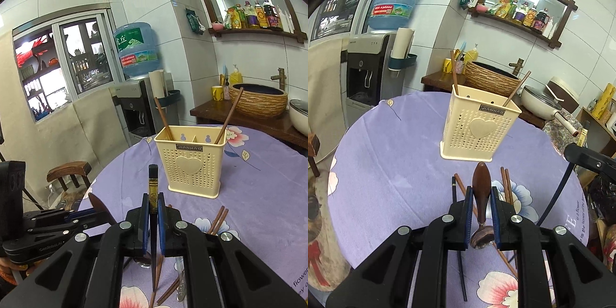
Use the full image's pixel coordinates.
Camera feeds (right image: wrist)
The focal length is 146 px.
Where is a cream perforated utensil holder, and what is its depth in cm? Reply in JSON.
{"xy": [478, 132], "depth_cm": 30.2}
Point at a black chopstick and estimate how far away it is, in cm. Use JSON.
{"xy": [454, 190], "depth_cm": 27.8}
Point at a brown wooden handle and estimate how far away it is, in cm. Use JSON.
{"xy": [481, 184], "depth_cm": 11.1}
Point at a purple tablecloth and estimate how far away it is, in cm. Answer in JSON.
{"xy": [386, 165], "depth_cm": 25.7}
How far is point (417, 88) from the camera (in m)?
0.839
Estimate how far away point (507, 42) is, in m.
0.909
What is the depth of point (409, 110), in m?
0.417
